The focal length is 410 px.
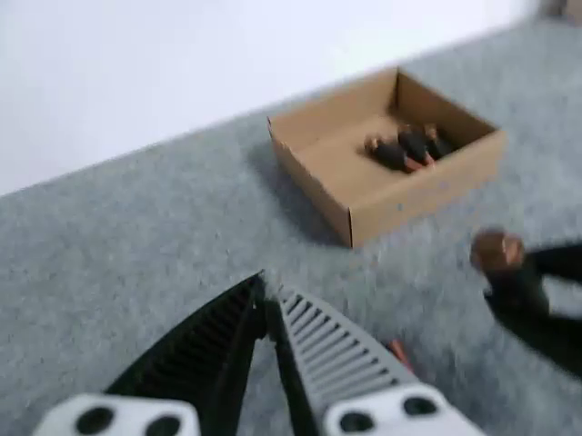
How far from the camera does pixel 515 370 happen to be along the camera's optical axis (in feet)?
0.827

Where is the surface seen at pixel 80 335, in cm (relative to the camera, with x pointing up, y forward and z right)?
(-9.4, 32.9, -16.8)

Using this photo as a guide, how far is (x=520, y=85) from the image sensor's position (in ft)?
1.484

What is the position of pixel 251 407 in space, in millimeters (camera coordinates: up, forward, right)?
(-122, 266, -26)

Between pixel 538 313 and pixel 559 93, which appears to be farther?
pixel 559 93

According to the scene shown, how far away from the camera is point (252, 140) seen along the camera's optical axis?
0.471 meters

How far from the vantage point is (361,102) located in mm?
436

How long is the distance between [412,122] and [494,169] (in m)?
0.111

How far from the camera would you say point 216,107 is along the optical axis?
0.498 meters

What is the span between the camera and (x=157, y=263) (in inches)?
14.40

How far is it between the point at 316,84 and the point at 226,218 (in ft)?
0.775

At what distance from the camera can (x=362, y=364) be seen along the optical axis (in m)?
0.089

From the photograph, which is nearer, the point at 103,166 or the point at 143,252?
the point at 143,252

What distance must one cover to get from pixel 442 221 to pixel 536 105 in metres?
0.192

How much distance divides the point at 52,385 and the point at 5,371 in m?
0.050

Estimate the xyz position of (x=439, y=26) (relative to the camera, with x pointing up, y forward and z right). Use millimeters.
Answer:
(245, 526, 190)

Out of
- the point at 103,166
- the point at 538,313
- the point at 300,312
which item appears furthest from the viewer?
the point at 103,166

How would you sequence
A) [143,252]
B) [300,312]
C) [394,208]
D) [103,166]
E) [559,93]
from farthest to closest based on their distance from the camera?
1. [103,166]
2. [559,93]
3. [143,252]
4. [394,208]
5. [300,312]

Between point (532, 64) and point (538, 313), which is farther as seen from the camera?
point (532, 64)

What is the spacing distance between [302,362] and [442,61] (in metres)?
0.517

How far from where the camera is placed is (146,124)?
1.586ft

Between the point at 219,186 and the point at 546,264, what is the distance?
1.034 feet

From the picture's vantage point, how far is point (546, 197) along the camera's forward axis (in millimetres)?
340
